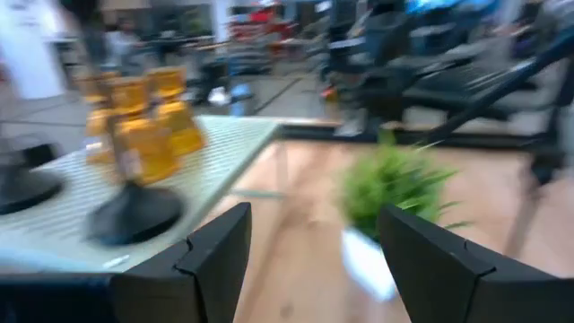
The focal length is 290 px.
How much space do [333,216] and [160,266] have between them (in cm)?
39.6

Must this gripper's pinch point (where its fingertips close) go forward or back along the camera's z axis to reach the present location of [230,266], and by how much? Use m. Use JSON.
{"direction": "back", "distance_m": 0.031}

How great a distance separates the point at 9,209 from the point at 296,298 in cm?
26.9

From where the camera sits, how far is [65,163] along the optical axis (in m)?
0.32

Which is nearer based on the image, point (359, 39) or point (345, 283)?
point (345, 283)

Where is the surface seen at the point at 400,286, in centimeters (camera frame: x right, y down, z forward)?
(3.5, 3.8, 9.0)

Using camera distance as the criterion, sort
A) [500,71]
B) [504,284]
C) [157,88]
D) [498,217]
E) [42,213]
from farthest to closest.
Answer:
[500,71] > [498,217] > [157,88] > [42,213] > [504,284]

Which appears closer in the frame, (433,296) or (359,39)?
(433,296)

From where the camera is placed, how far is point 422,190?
0.26 metres

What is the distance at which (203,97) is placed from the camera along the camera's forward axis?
423.6 centimetres

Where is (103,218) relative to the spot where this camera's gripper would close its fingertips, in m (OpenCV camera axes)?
(-0.138, 0.018, 0.089)

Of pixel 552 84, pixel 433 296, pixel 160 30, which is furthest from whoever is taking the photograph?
pixel 160 30

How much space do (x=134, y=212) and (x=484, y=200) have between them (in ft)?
1.64

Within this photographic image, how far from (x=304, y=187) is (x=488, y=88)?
709 mm

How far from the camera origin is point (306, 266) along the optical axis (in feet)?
1.16

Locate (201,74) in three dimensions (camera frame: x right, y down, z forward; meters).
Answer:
(-1.282, -1.300, 4.210)

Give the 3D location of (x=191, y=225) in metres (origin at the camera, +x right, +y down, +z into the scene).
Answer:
(-0.074, 0.046, 0.220)

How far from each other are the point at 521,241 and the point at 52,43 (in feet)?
21.64

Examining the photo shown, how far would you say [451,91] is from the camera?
834 millimetres

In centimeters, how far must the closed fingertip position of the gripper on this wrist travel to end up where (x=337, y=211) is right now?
35.6

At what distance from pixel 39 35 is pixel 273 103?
4.03 meters

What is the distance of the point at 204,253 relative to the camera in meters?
0.07

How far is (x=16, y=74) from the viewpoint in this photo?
181.61 inches

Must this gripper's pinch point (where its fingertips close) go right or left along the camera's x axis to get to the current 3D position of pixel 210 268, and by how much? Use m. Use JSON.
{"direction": "left", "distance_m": 0.028}

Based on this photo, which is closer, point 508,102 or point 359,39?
point 359,39

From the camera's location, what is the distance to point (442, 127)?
2.114 feet

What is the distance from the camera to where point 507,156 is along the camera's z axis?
60.5 centimetres
